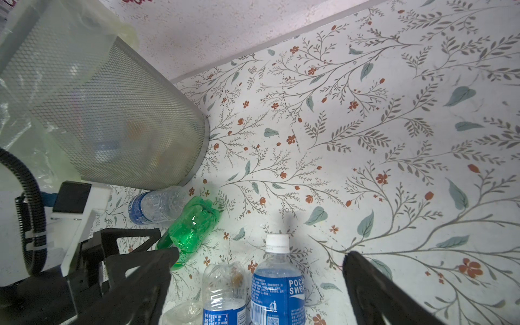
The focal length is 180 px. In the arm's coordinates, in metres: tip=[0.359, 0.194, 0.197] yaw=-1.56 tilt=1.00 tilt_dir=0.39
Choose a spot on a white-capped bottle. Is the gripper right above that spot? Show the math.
White-capped bottle: at (277, 286)
Going straight down, the gripper lands at: (327, 255)
Gap right in the image ≈ -0.046 m
Gap up in the image ≈ -0.029 m
Image right, in the arm's axes = (cos(yaw), sin(yaw)) = (cos(-1.56), sin(-1.56)) = (0.011, -1.000)
Image up, in the arm's axes = (-sin(yaw), cos(yaw)) = (1.000, 0.011)
Move = gap right · image right + gap up · image up = -0.046 · (0.011, -1.000) + (-0.029) · (1.000, 0.011) = (-0.030, 0.046) m
New position = tip + move = (0.359, 0.194) + (-0.030, 0.046) = (0.329, 0.240) m
Length of the move = √((-0.030)² + 0.046²) = 0.055 m
Lined up (within 0.02 m)? 0.055 ≥ 0.02, so no
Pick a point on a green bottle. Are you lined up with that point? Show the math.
Green bottle: at (190, 229)
Going straight down, the gripper lands at: (327, 255)
Gap right in the image ≈ -0.211 m
Gap up in the image ≈ 0.034 m
Image right, in the arm's axes = (cos(yaw), sin(yaw)) = (cos(-1.56), sin(-1.56)) = (0.011, -1.000)
Image up, in the arm's axes = (-sin(yaw), cos(yaw)) = (1.000, 0.011)
Move = gap right · image right + gap up · image up = -0.211 · (0.011, -1.000) + 0.034 · (1.000, 0.011) = (0.032, 0.211) m
New position = tip + move = (0.359, 0.194) + (0.032, 0.211) = (0.391, 0.405) m
Length of the move = √(0.032² + 0.211²) = 0.213 m
Lined up (within 0.02 m)? 0.213 ≥ 0.02, so no
